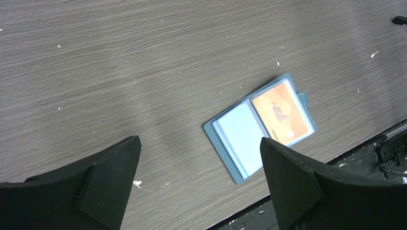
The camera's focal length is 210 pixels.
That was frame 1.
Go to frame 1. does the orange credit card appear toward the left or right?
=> right
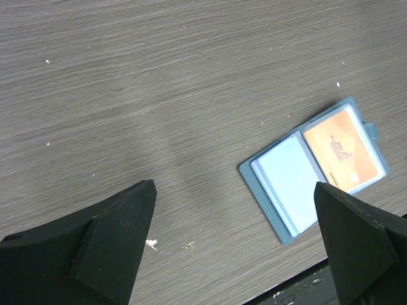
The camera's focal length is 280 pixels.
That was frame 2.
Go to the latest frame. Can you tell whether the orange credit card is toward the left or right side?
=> right
